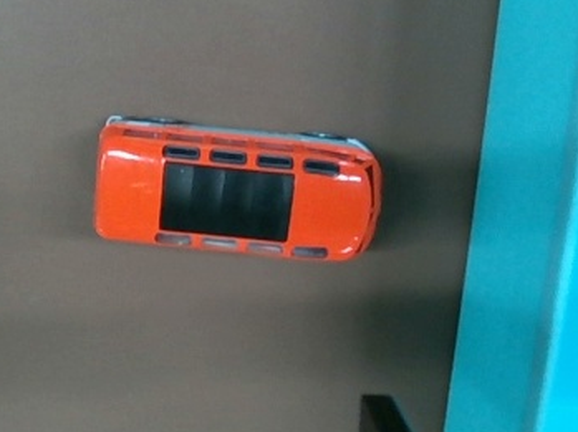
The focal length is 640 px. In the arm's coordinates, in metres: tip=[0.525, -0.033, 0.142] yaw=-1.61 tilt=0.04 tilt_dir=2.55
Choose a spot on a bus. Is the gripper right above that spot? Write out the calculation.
Bus: at (234, 189)
Where the gripper would land: (201, 252)
Gap right in the image: about 0.015 m
Gap up in the image: about 0.041 m
Image right, in the arm's axes = (cos(yaw), sin(yaw)) = (cos(-1.61), sin(-1.61)) = (-0.039, -0.999)
Image up, in the arm's axes = (-sin(yaw), cos(yaw)) = (0.999, -0.039)
Move = gap right * image right + gap up * image up = 0.015 * (-0.039, -0.999) + 0.041 * (0.999, -0.039) = (0.040, -0.017) m
New position = tip + move = (0.525, -0.033) + (0.040, -0.017) = (0.565, -0.050) m
Distance to move = sqrt(0.040^2 + (-0.017)^2) = 0.043 m
Lined up (within 0.02 m)? 0.043 >= 0.02, so no
